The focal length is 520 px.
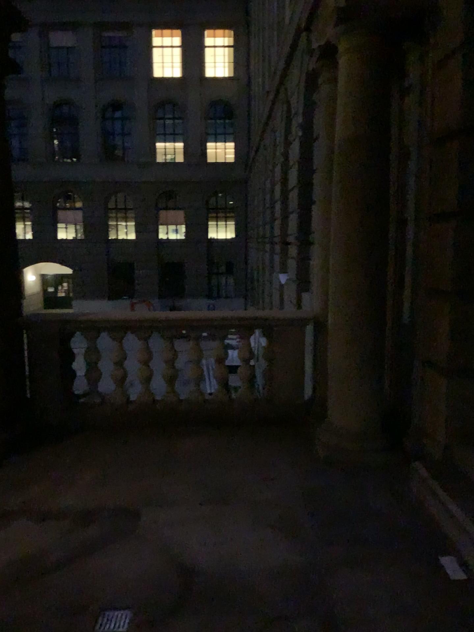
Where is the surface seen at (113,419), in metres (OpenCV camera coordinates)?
(-1.08, 0.98, 4.64)

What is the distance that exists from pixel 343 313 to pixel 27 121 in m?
3.20

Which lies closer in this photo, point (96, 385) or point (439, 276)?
point (439, 276)

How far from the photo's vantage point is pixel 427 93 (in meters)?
3.50

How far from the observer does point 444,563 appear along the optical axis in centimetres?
256

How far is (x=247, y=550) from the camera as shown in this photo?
109 inches

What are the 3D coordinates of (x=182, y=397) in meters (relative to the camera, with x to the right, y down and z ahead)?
(-0.48, 0.79, 4.69)

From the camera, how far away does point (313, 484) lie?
3.51 metres

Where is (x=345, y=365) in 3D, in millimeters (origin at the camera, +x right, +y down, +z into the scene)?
(793, 407, 3791)

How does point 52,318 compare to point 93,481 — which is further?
point 52,318

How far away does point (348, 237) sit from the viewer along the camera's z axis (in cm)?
369

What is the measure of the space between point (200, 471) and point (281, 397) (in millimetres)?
1180

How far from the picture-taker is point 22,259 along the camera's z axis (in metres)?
4.58

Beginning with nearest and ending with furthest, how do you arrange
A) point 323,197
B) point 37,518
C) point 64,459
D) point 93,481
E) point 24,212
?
point 37,518 → point 93,481 → point 64,459 → point 323,197 → point 24,212

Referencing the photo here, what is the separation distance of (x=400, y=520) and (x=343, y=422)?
0.93 metres

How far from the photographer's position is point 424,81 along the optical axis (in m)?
3.51

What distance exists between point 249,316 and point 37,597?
2.71 meters

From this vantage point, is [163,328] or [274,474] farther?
[163,328]

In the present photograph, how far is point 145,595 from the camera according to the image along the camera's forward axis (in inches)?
95.9

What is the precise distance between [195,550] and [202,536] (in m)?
0.14

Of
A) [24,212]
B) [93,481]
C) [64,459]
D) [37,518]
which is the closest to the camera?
[37,518]

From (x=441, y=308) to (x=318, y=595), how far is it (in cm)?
210

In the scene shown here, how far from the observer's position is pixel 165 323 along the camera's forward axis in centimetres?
458
